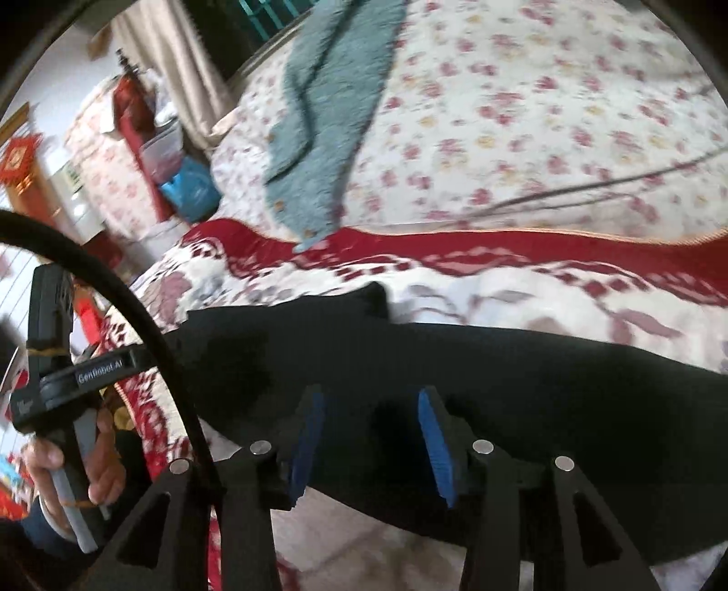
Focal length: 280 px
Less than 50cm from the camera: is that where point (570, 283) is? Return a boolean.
true
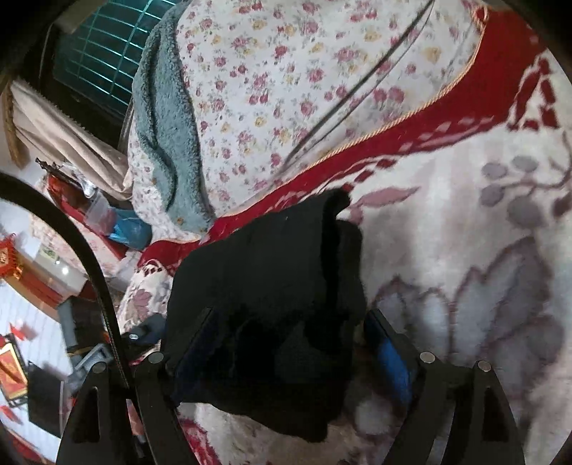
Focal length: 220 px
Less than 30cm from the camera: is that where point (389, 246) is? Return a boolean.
true
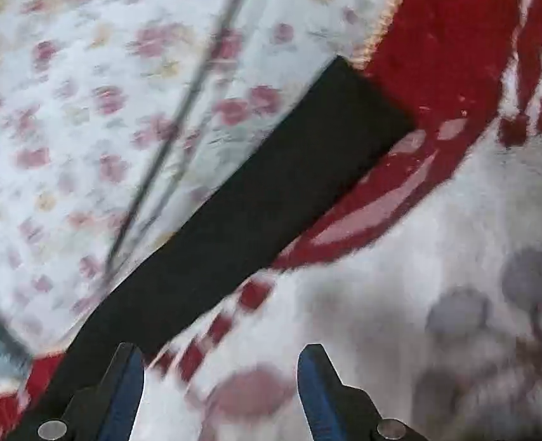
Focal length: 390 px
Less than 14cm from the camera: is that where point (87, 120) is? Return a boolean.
false
